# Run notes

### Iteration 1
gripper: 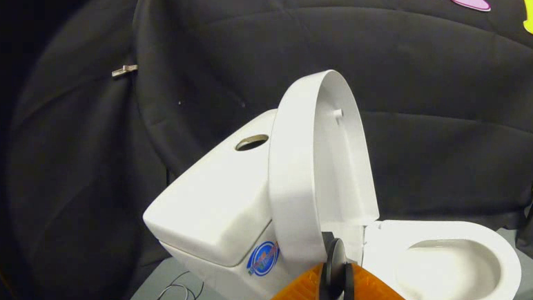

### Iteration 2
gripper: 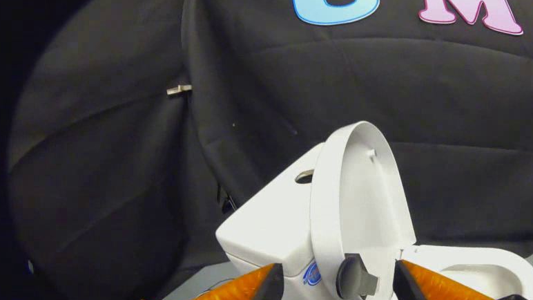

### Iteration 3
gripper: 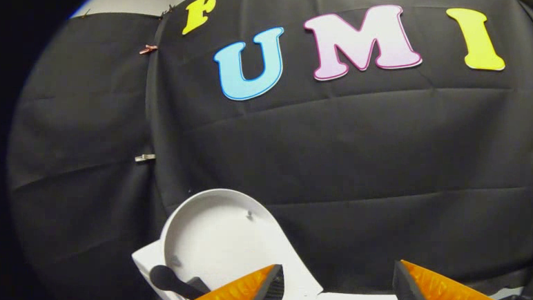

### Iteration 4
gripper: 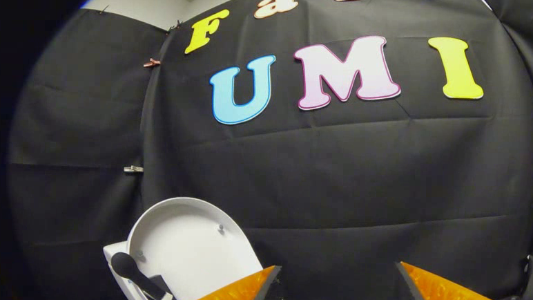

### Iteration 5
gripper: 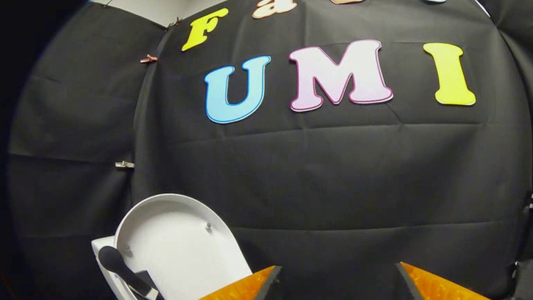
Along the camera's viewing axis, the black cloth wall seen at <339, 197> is 26.3 inches out.
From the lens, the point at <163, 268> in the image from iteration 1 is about 32.7 inches away.
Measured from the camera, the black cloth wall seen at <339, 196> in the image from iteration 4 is 26.6 inches away.
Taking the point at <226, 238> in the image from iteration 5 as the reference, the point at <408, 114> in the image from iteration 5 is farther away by 4.3 inches.
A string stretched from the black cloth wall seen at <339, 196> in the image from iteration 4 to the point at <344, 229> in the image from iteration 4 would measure 5.2 inches.
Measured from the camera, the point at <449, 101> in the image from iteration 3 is 19.1 inches away.
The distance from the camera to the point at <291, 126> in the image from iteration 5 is 30.2 inches.
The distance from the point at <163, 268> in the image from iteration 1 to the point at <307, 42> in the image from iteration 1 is 46.5 inches.
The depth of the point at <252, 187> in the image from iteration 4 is 32.6 inches.
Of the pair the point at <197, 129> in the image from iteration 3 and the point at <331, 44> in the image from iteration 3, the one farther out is the point at <197, 129> in the image from iteration 3.
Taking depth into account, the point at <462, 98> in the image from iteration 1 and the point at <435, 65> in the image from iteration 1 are 6.0 inches apart.
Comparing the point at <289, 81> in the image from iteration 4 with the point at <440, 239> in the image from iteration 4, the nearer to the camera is the point at <440, 239> in the image from iteration 4.
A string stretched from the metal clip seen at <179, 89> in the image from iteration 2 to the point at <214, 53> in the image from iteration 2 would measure 8.7 inches.
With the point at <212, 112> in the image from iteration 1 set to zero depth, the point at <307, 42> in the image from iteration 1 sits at -10.4 inches.
